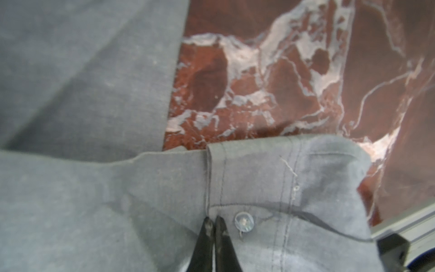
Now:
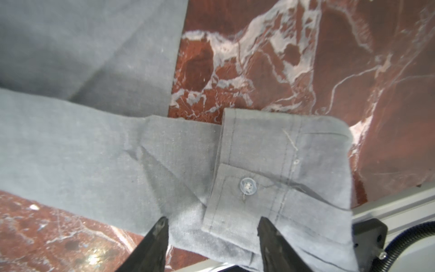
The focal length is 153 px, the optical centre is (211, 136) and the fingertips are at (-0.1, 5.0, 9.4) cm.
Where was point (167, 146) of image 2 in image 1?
[163, 187]
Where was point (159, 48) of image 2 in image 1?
[150, 59]
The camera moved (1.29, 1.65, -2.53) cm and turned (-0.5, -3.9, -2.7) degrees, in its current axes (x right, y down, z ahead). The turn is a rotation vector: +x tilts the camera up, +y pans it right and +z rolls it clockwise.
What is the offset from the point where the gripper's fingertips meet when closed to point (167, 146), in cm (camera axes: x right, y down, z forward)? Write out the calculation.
Same point in image 1: (163, 187)
Lens distortion: small
Corrected for the turn = (163, 187) rotated by (0.5, 3.9, 2.7) degrees = (172, 183)
Parallax in y = 183 - 146 = 37 px
Pixels from centre = 183 - 136 = 47 px
Depth = (focal length × move down - pixels from centre × move ahead) / parallax = (153 × 1.65 - 47 × (-2.53)) / 37 = (252.45 - (-118.91)) / 37 = 371.36 / 37 = 10.0 cm
Right of the camera = (x - centre x) × depth / focal length = (167 - 211) × 10.0 / 153 = -2.9 cm
Down from the camera = (y - centre y) × depth / focal length = (146 - 136) × 10.0 / 153 = 0.7 cm
From the fingertips = (right, down, depth) - fingertips = (-2.9, 0.7, 10.0) - (-0.1, 5.0, 9.4) = (-2.8, -4.3, 0.6) cm
Between the fingers? no
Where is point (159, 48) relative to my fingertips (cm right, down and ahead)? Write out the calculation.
Same point in image 1: (150, 59)
Lens distortion: small
Corrected for the turn = (150, 59) rotated by (0.5, 3.9, 2.7) degrees = (165, 57)
Parallax in y = 57 - 48 = 9 px, too small to triangulate
Estimated depth ≈ 9.2 cm
Right of the camera ≈ -3.2 cm
Down from the camera ≈ -5.0 cm
From the fingertips = (right, down, depth) - fingertips = (-3.2, -5.0, 9.2) - (-0.1, 5.0, 9.4) = (-3.1, -10.0, -0.2) cm
Between the fingers? no
